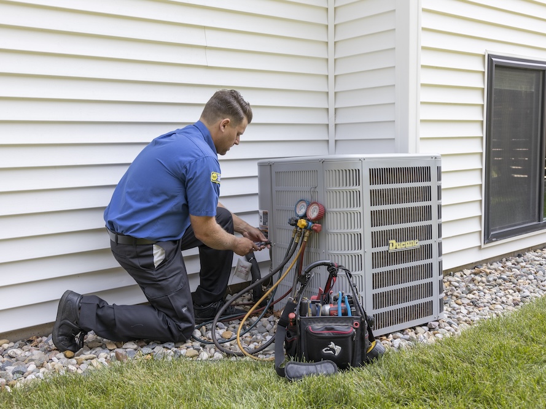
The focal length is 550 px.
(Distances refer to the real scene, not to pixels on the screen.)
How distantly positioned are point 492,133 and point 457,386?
3145 millimetres

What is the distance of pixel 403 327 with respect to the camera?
3.36 meters

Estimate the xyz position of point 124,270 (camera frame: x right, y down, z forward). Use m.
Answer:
(-0.96, 0.43, 3.56)

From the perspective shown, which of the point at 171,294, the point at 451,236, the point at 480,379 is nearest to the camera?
the point at 480,379

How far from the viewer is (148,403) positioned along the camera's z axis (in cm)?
225

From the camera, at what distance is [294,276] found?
134 inches

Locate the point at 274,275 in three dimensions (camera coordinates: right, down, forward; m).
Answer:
(0.01, 0.48, 3.70)

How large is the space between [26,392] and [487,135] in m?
4.08

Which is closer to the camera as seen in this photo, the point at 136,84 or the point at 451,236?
the point at 136,84

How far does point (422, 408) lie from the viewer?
7.18ft

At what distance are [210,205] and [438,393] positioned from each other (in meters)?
1.49

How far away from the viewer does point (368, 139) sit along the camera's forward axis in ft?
14.2

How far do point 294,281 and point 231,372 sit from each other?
0.72 m

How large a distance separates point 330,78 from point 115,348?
2.68 m

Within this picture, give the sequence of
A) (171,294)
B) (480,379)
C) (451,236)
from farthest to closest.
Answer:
(451,236), (171,294), (480,379)

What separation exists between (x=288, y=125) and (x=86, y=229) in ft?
5.75

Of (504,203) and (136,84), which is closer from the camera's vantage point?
(136,84)

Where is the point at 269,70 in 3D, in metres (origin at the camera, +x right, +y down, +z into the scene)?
(-0.03, -1.01, 4.12)

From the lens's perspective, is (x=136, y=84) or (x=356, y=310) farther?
(x=136, y=84)

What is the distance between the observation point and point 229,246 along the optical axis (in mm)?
3218

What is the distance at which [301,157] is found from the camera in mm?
3279

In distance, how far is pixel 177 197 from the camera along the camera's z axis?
3.07 meters

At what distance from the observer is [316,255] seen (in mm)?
3233
